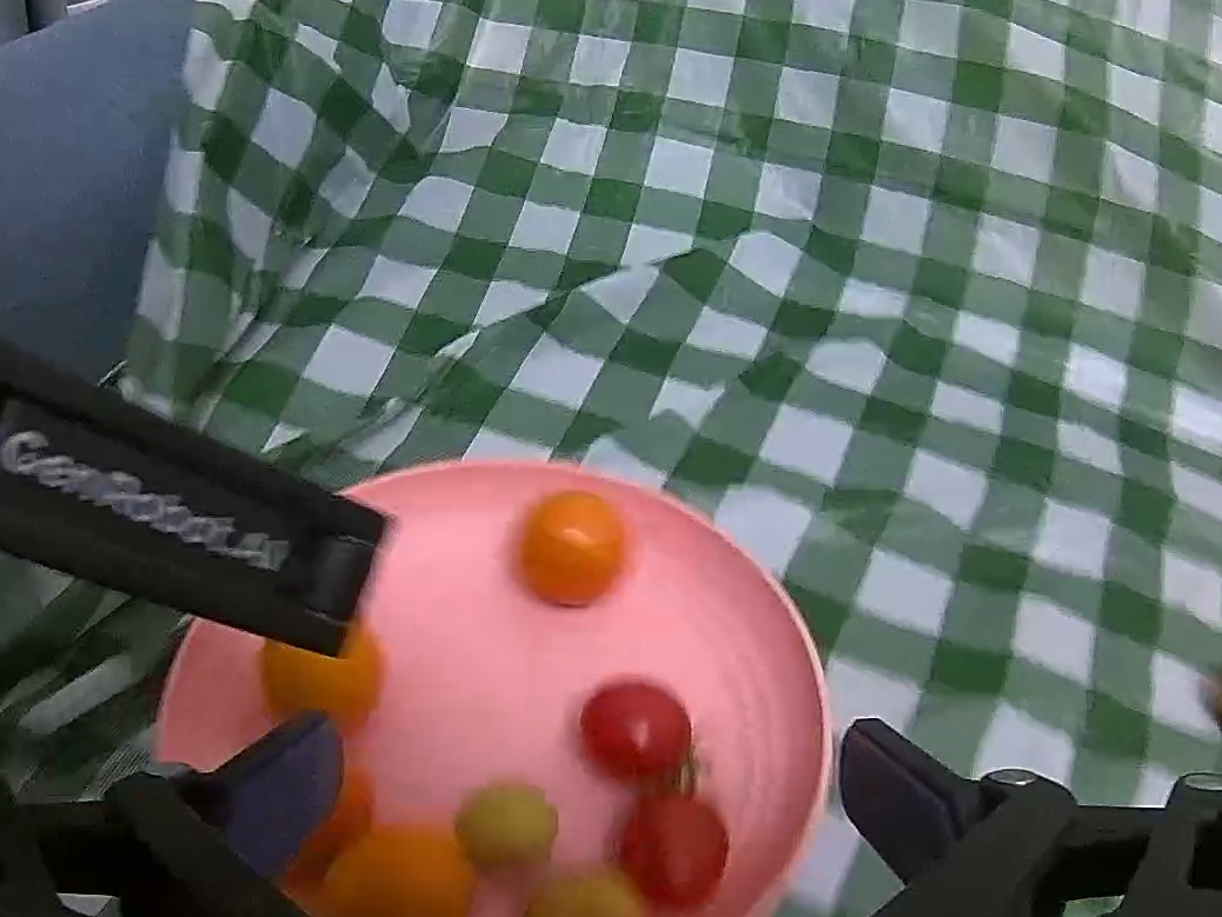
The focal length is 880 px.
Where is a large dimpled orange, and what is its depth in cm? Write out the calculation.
Position in the image: (572, 551)
Edges: (572, 490), (572, 605)
Size in pixels = 605 - 490 = 115 px
Physical size ~ 3.8 cm
Depth = focal length * physical size / size in pixels = 880 * 3.8 / 115 = 29.1 cm
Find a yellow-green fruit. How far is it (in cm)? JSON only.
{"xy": [506, 822], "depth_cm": 22.6}
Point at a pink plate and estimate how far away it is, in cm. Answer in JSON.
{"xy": [493, 673], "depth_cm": 27.7}
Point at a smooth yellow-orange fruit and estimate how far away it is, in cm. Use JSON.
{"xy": [297, 678], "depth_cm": 24.5}
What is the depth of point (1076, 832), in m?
0.078
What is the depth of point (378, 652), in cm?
25.7
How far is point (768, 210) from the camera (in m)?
0.456
